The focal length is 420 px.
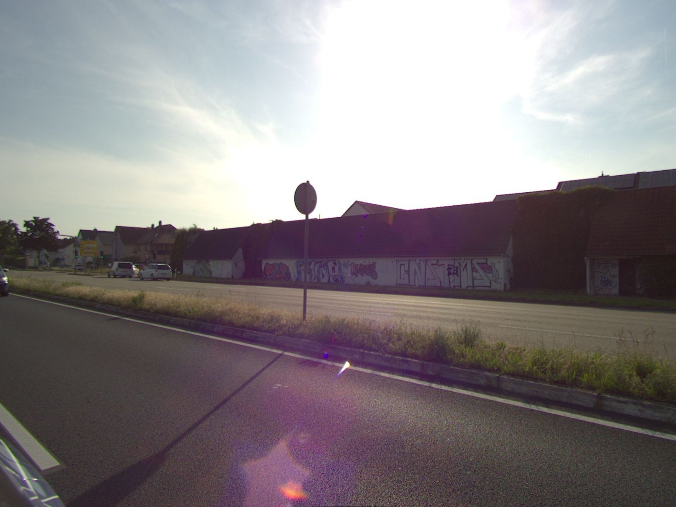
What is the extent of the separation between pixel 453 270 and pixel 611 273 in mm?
9869

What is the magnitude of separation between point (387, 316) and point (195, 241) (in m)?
53.3

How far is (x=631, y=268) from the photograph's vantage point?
28.1 metres

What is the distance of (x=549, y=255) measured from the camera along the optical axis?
93.0 feet

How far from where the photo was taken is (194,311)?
10012mm

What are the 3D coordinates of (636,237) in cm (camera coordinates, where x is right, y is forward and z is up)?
(1698, 2352, 87)

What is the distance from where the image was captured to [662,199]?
79.1 ft

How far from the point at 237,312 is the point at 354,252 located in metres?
28.9

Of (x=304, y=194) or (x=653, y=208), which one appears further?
(x=653, y=208)

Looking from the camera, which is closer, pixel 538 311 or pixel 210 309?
pixel 210 309

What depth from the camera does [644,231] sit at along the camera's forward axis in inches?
924

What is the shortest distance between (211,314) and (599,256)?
77.1 ft

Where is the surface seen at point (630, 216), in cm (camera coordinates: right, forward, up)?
(1743, 2461, 217)

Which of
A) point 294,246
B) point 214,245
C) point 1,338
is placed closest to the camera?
point 1,338

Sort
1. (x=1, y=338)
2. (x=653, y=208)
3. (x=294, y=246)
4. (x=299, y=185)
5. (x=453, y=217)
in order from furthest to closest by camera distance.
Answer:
1. (x=294, y=246)
2. (x=453, y=217)
3. (x=653, y=208)
4. (x=1, y=338)
5. (x=299, y=185)

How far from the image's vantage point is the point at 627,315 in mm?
13967

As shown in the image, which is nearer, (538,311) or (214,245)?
(538,311)

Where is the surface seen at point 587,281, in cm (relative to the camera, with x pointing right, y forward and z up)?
(1594, 2642, -172)

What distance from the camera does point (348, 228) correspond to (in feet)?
133

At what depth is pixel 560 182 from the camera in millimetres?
46063

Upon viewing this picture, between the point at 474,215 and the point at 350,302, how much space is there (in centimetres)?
1846

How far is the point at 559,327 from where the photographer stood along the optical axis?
32.6ft

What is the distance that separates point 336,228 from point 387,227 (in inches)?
248
